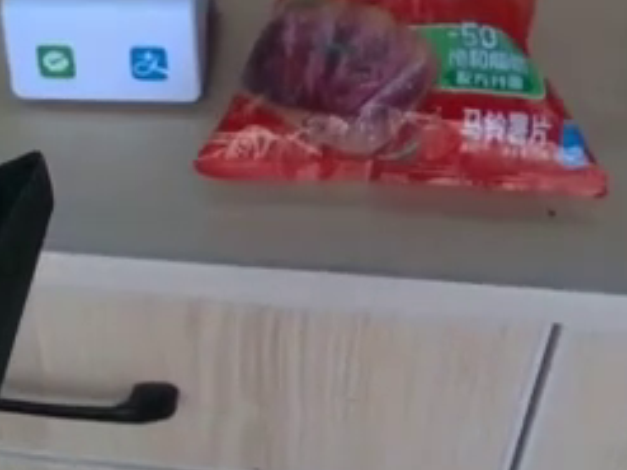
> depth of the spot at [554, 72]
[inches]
18.1 inches
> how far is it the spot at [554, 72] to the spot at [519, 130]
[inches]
5.4 inches
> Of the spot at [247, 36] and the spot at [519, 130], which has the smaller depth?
The spot at [519, 130]
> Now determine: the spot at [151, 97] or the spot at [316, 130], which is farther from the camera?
The spot at [151, 97]
